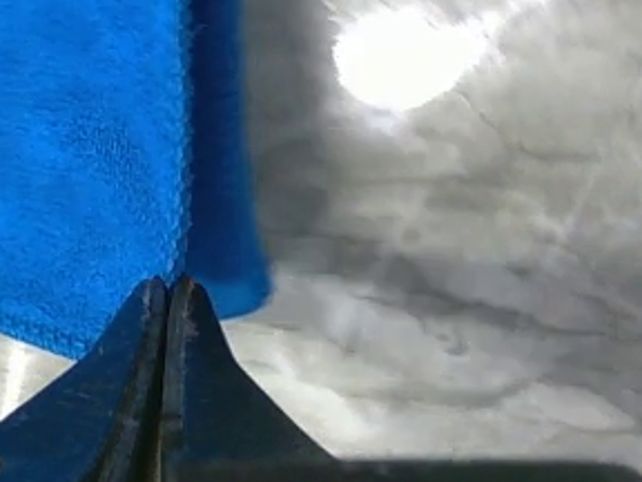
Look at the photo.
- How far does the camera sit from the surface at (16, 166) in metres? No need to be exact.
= 0.17
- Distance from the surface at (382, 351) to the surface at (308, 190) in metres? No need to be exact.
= 0.03
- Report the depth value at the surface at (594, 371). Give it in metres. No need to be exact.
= 0.15
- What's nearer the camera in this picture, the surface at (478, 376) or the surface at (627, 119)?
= surface at (627, 119)
